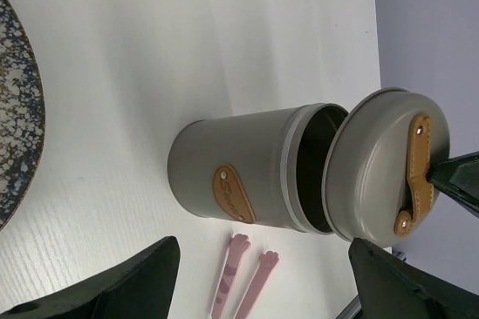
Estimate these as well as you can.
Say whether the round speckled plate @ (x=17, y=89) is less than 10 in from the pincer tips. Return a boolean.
true
